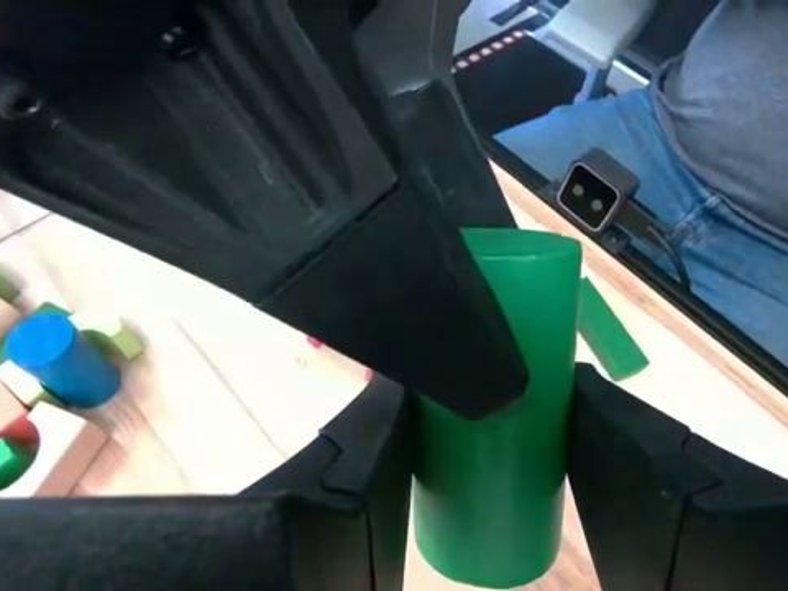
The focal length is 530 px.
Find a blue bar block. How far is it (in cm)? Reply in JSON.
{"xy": [48, 350], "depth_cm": 25.9}
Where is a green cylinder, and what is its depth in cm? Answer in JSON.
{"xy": [490, 468], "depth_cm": 8.9}
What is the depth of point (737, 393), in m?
0.36
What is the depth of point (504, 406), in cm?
8.3
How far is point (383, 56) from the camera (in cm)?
10.7
